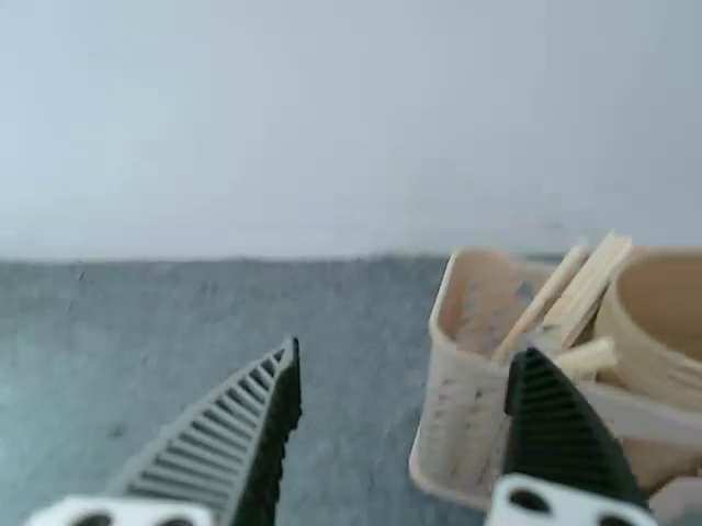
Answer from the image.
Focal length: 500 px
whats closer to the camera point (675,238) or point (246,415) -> Point (246,415)
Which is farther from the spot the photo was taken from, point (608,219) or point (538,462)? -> Point (608,219)
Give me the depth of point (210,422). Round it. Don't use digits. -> Nine centimetres
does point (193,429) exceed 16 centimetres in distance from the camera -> No
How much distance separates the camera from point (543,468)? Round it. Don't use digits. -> Eight centimetres
